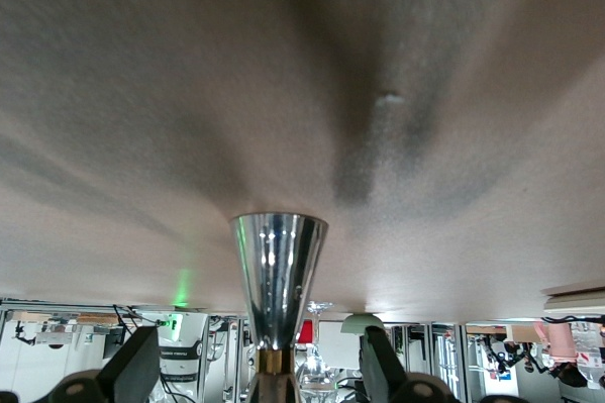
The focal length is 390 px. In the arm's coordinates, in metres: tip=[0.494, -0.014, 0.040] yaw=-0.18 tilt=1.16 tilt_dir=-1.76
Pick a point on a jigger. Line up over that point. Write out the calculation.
Jigger: at (280, 244)
Where the gripper would land: (264, 235)
Error right in the image ≈ 0.008 m
Error up in the image ≈ 0.033 m (measured in the arm's xy plane; from this camera angle, the point appears below the landing spot)
Image right, in the arm's axes = (cos(yaw), sin(yaw)) = (cos(-0.18), sin(-0.18)) = (0.984, -0.179)
Image up, in the arm's axes = (-sin(yaw), cos(yaw)) = (0.179, 0.984)
Move = error right · image right + error up · image up = 0.008 · (0.984, -0.179) + 0.033 · (0.179, 0.984) = (0.014, 0.031) m
Goal = tip + move = (0.494, -0.014) + (0.014, 0.031) = (0.508, 0.017) m
Distance to move = √(0.014² + 0.031²) = 0.034 m
Lined up already (within 0.02 m)? 0.034 ≥ 0.02, so no
